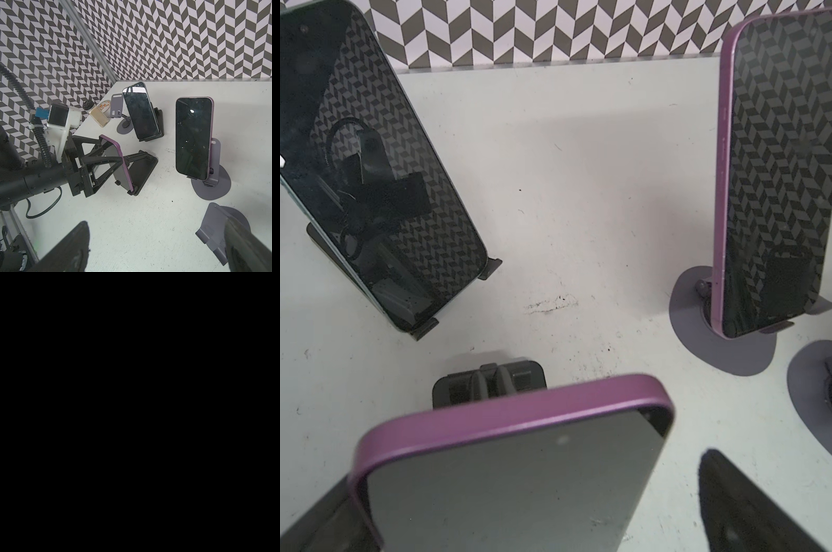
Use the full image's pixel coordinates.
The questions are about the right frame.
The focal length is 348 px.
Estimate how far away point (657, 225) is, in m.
0.319
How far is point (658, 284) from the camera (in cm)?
28.7
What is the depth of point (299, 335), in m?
0.233
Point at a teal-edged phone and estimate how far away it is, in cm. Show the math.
Position in the image: (333, 157)
Opposite edges: (295, 199), (415, 115)
Size in the image = √((415 − 295)² + (199 − 115)²) = 146 px
Physical size ≈ 7.2 cm
Depth = focal length × physical size ÷ size in the image = 348 × 7.2 ÷ 146 = 17.2 cm
